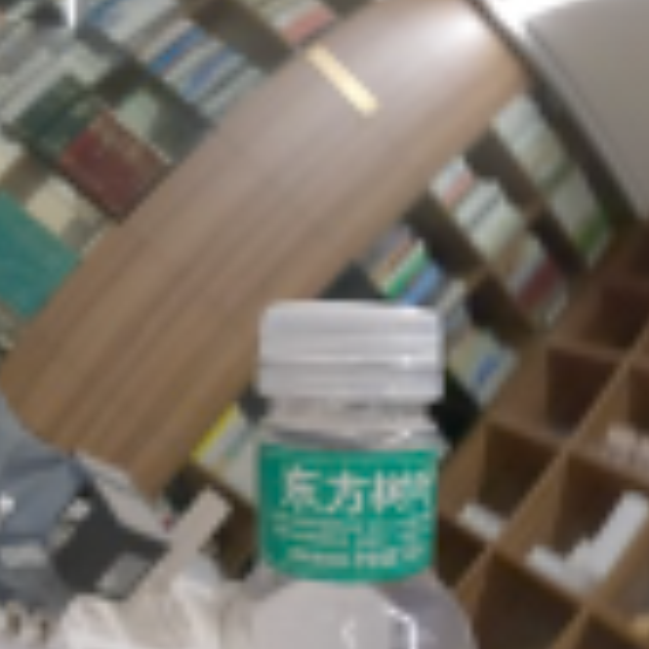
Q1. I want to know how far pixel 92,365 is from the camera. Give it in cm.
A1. 200.1

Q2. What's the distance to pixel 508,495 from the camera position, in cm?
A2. 263.6

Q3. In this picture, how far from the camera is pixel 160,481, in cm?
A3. 210.6

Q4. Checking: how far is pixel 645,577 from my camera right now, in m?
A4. 1.693

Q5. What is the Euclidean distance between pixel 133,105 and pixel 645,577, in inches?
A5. 97.3

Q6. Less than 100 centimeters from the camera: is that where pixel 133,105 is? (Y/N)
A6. N.

